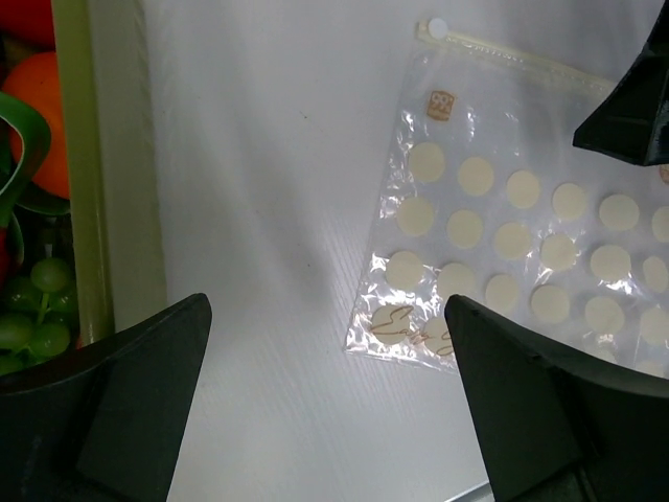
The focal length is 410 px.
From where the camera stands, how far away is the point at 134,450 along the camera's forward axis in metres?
0.093

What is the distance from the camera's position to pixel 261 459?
0.959 ft

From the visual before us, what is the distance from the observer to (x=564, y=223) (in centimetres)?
32.5

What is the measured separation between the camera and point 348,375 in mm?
301

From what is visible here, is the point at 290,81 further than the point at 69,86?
Yes

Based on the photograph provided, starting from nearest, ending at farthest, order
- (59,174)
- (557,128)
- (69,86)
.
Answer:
(69,86) → (59,174) → (557,128)

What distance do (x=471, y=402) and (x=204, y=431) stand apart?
22.2 centimetres

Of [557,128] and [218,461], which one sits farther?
[557,128]

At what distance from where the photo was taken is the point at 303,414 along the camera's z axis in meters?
0.296

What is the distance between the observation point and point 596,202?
329 millimetres

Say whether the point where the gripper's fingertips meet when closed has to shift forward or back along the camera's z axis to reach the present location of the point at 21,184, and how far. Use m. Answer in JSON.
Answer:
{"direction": "forward", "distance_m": 0.033}

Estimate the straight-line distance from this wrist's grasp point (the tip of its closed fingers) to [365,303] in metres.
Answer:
0.155

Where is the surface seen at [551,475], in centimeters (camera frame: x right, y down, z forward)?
(4.4, 4.5, 8.2)

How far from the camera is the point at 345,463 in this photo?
11.89 inches

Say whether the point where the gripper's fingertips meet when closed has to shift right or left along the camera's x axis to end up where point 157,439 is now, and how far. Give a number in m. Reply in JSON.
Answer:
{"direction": "left", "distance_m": 0.045}

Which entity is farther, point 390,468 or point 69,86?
point 390,468

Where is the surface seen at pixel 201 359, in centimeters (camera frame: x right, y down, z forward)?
(-4.7, 3.6, 14.0)

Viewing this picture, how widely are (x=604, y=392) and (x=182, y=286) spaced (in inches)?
10.31

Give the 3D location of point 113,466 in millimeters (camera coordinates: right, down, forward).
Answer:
(-47, 45, 85)

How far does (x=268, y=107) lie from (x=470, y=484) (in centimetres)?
32.6

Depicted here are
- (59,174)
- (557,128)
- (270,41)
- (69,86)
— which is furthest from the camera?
(557,128)

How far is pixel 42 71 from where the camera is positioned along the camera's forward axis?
0.681 feet

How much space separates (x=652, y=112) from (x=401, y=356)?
0.220m

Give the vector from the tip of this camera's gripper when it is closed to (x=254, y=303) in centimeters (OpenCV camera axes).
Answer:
(-5.6, 1.5, 14.0)

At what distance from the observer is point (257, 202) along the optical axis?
287 mm

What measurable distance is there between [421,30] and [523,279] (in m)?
0.206

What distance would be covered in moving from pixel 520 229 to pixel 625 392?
27.7 cm
